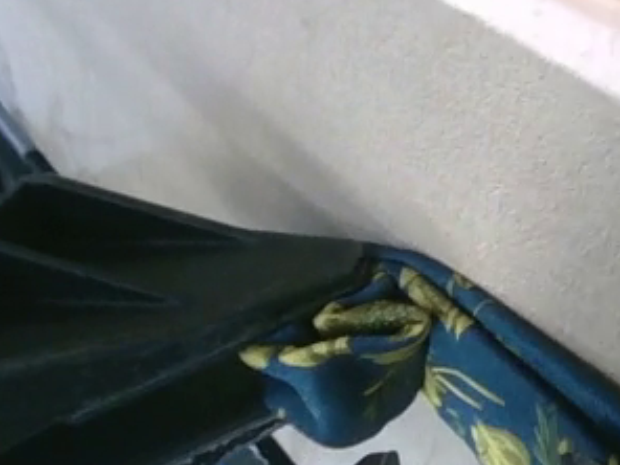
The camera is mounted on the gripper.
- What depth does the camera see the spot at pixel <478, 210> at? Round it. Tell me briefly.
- 16 centimetres from the camera.
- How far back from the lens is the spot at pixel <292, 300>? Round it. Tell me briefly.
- I'd estimate 19 centimetres.
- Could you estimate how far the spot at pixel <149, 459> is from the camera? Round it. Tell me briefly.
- Approximately 19 centimetres.
